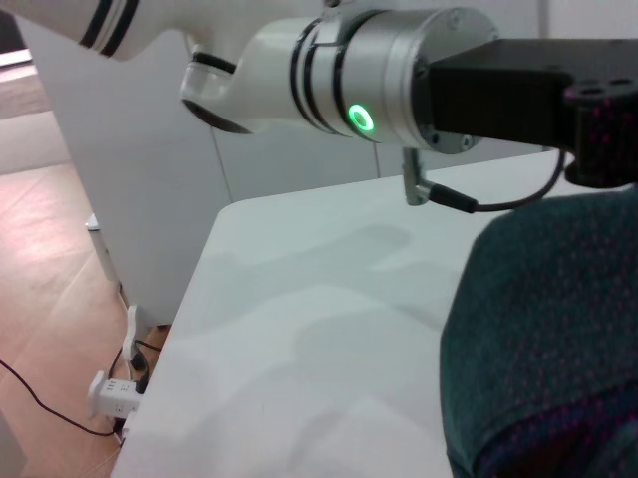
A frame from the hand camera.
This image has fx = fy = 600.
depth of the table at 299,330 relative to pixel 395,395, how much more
7.2 cm
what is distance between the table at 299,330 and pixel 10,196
317.2 cm
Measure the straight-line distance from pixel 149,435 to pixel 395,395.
14.6 cm
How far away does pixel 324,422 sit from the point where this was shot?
34.2 cm
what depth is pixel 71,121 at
143.0 cm
